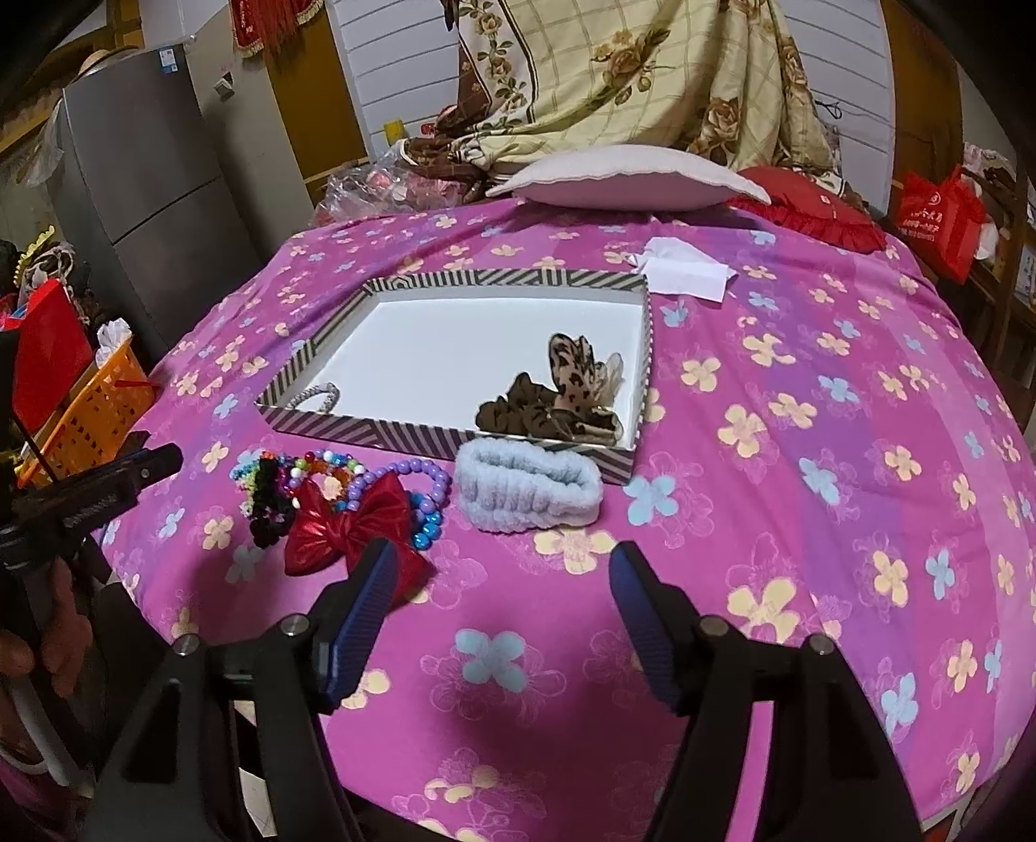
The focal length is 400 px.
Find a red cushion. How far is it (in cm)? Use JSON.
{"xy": [803, 208], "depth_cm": 45.2}
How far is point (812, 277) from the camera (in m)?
0.386
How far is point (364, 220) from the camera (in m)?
0.820
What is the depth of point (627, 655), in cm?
17.6
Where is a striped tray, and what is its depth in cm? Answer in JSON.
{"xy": [422, 440], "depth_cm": 27.0}
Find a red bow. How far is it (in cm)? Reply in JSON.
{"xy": [322, 533], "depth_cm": 23.4}
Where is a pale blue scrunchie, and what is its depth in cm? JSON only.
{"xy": [512, 486], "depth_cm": 20.8}
